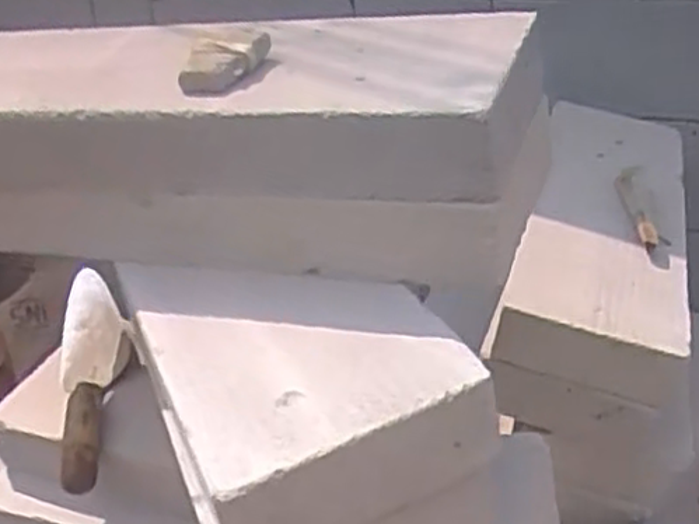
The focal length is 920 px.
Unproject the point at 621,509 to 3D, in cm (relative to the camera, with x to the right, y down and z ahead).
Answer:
(29.7, 26.9, 102.0)

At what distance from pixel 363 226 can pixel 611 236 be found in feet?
1.570

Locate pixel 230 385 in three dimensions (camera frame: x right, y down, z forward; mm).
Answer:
(-81, 84, 637)

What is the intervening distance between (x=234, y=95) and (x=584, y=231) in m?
0.532

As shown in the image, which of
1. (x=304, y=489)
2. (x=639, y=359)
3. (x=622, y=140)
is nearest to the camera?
(x=304, y=489)

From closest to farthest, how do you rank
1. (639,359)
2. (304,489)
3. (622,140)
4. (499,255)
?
(304,489), (499,255), (639,359), (622,140)

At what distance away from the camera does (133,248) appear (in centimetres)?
78.9

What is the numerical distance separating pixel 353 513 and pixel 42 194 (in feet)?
1.259

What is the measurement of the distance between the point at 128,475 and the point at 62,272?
692mm

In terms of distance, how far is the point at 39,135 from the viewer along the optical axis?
2.445ft

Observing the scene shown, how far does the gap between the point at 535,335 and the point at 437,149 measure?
0.373 m

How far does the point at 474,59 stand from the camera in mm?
665

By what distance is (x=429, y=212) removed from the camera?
662mm

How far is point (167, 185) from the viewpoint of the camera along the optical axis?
0.742m

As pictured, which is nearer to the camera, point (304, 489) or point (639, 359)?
point (304, 489)

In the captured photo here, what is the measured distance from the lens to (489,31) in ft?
2.271

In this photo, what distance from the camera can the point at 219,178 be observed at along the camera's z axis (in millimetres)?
718

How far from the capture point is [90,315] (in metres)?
1.042

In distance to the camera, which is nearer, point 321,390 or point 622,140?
point 321,390

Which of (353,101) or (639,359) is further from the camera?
(639,359)

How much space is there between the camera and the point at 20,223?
2.704 feet

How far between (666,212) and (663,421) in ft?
0.895

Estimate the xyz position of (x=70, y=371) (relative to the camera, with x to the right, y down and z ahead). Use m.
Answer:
(-0.303, 0.118, 1.022)
